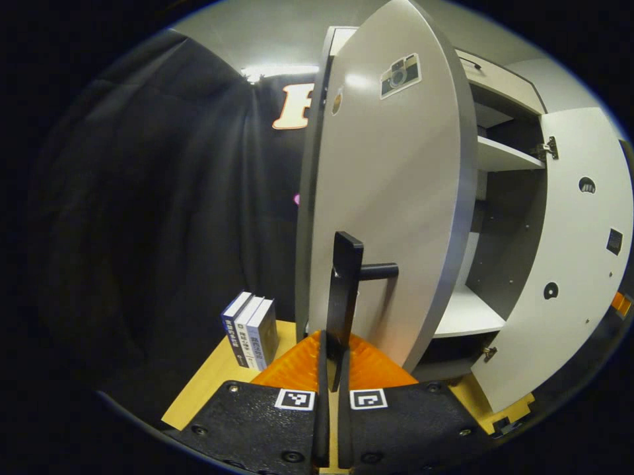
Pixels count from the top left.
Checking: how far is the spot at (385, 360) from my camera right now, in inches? approximately 3.4 in
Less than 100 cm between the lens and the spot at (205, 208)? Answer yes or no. yes
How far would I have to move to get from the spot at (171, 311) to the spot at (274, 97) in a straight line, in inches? approximately 42.4 in
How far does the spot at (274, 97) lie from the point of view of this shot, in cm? approximately 70.1 cm
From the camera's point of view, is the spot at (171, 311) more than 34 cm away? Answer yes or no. yes
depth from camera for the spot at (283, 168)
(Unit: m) approximately 0.759 m
